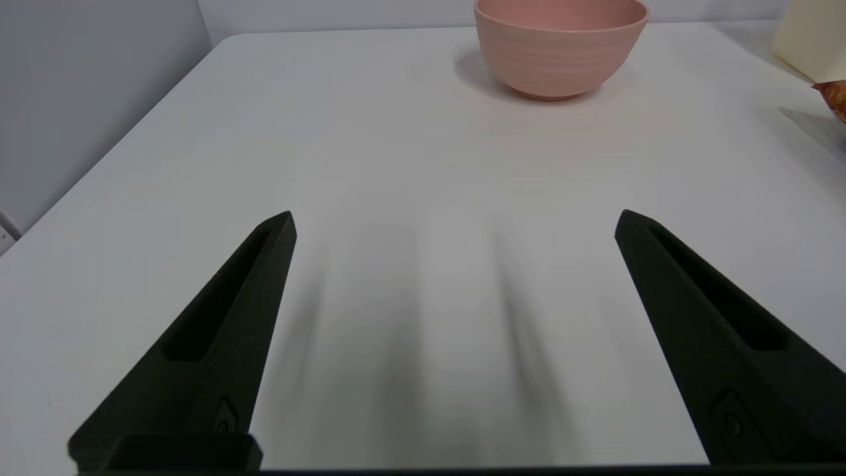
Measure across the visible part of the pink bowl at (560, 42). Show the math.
Actual size ≈ 12.3 cm
Edge pixels: (481, 50), (631, 50)
Apparent size = 631 − 481 = 150 px
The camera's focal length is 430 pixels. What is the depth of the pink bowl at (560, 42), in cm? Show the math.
Distance = focal length × actual size / apparent size = 430 × 12.3 / 150 = 35.3 cm
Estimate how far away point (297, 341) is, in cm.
20.7
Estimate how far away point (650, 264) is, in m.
0.106
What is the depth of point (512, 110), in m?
0.385
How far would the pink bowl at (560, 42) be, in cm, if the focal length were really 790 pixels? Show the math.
Distance = focal length × actual size / apparent size = 790 × 12.3 / 150 = 64.8 cm
